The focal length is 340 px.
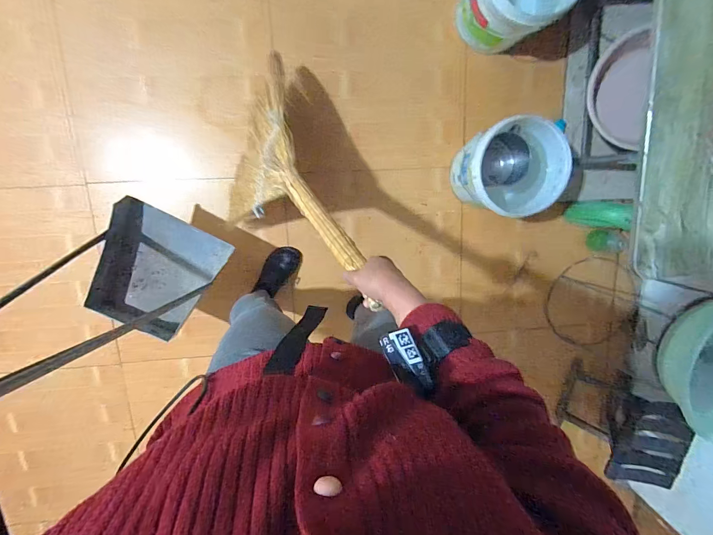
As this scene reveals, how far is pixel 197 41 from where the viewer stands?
1.042m

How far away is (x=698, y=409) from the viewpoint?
1136mm

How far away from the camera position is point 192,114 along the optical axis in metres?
1.118

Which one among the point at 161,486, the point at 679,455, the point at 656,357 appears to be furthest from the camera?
the point at 679,455

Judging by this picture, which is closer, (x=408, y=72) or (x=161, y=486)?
(x=161, y=486)

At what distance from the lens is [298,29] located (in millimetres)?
1075

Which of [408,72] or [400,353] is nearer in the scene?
[400,353]

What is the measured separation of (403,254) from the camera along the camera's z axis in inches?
48.75

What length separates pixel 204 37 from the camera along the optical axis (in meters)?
1.042

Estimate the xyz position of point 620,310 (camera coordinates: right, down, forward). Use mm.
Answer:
(1020, 165, 1327)

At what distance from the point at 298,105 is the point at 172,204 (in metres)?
0.544

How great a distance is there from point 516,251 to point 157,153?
1.297 meters

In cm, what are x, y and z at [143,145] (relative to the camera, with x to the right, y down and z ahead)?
(-68.6, -39.3, 110.8)

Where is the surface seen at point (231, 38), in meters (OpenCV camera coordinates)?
(-0.385, -0.702, 1.056)

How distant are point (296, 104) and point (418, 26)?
463mm

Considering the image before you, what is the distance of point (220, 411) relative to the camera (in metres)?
0.243

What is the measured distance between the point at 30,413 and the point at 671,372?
2068 millimetres

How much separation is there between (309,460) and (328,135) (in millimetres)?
1063

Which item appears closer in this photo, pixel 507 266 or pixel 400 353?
pixel 400 353

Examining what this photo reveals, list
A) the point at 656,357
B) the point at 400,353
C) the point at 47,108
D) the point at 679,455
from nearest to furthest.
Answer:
the point at 400,353
the point at 656,357
the point at 47,108
the point at 679,455

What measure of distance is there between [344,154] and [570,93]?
815 mm

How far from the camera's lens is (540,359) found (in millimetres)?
1383

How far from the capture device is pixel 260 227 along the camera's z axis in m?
1.162
